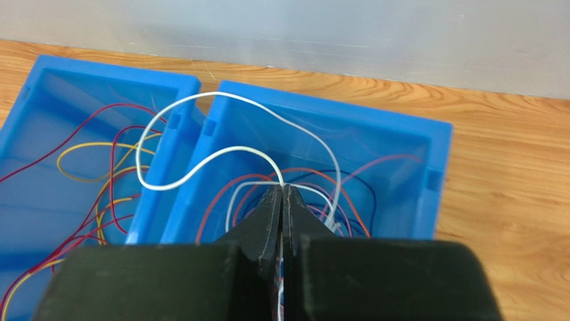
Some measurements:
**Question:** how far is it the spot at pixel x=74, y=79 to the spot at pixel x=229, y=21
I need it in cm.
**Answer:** 14.5 cm.

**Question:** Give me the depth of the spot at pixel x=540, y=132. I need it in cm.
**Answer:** 26.3 cm.

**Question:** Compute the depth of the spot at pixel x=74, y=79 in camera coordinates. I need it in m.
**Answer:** 0.245 m.

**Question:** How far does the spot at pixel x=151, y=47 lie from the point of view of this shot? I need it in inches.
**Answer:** 13.7 in.

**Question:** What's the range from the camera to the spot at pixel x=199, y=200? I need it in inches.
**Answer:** 7.6 in.

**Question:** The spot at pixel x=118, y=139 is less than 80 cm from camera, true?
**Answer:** Yes.

